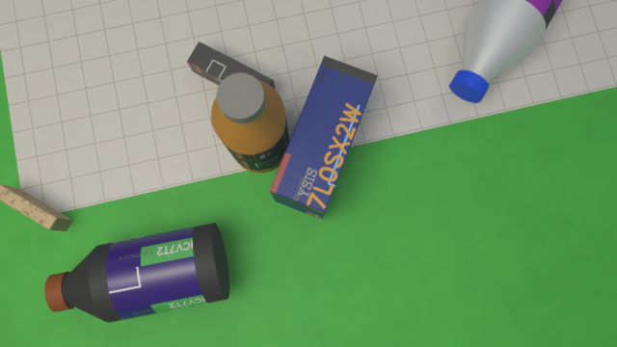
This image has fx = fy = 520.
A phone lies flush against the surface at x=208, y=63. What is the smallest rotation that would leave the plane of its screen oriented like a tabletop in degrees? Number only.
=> 0
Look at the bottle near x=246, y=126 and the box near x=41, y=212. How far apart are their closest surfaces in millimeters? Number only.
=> 151
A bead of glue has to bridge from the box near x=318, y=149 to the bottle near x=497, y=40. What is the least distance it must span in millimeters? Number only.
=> 68
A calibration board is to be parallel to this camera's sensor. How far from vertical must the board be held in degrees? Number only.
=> 81
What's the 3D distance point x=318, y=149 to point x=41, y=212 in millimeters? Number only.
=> 235
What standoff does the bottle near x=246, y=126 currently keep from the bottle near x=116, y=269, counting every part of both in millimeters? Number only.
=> 54
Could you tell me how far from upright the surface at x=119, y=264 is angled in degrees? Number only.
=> 69
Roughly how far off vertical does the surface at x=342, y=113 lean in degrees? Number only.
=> 90
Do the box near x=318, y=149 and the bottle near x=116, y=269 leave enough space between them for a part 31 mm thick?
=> yes
